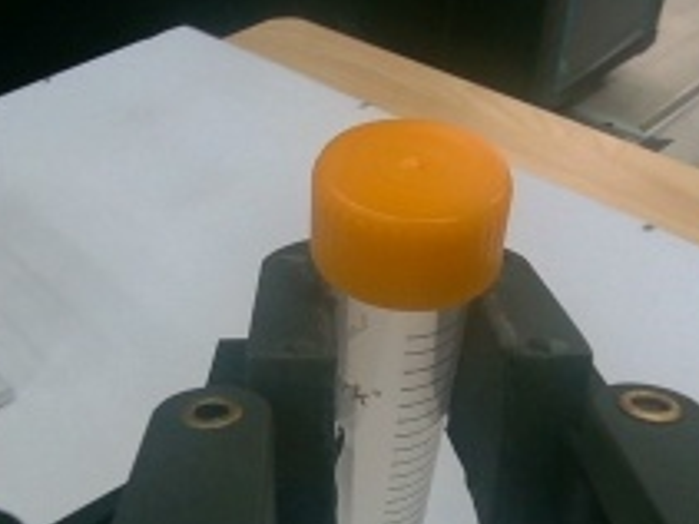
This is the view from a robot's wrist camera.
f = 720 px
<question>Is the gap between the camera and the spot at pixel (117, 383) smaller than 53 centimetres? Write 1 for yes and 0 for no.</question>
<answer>1</answer>
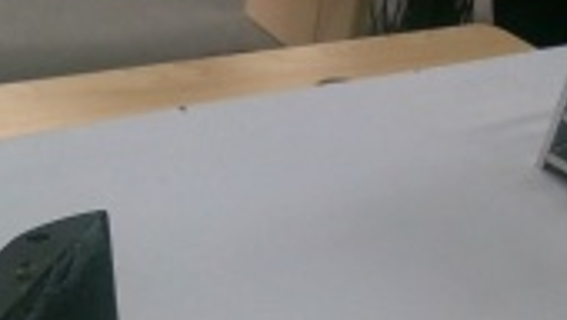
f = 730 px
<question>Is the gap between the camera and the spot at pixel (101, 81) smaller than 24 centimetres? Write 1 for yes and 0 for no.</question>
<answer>0</answer>
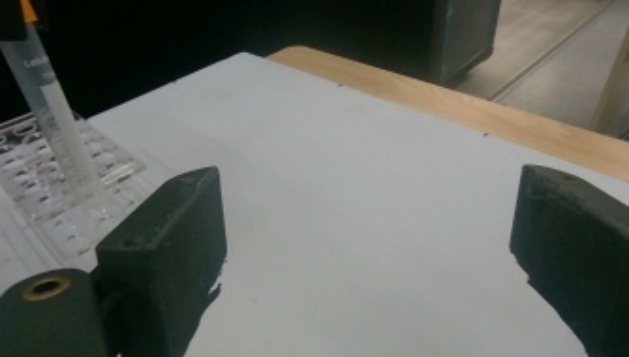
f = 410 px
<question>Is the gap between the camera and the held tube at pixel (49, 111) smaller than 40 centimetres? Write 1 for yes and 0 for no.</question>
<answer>1</answer>
